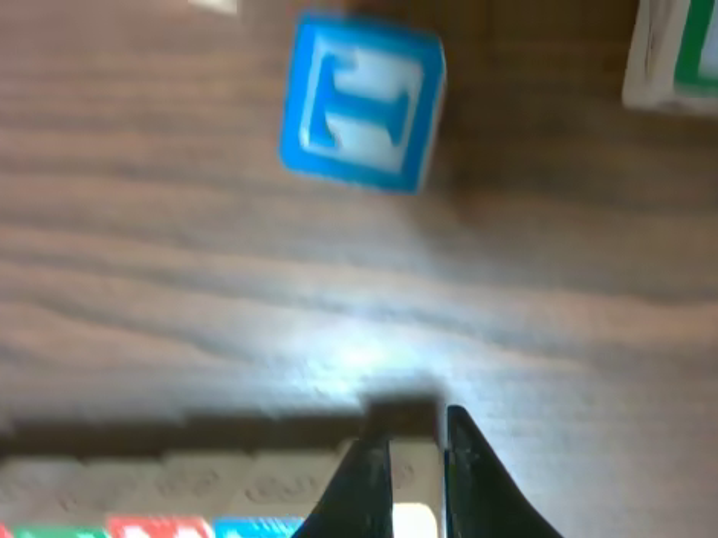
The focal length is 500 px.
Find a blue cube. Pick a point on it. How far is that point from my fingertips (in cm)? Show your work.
Where the fingertips would meet: at (402, 455), depth ≈ 9.5 cm
Blue cube: at (362, 104), depth ≈ 10.0 cm
Ahead = object depth − fingertip depth = 10.0 − 9.5 = 0.5 cm
Right of the fingertips ≈ -0.8 cm
Down from the fingertips ≈ -6.9 cm
Distance = √(ahead² + right² + down²) = √(0.5² + (-0.8)² + (-6.9)²) = 7.0 cm
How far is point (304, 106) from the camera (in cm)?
10.2
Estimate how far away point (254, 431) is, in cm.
15.8
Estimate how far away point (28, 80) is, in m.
0.137
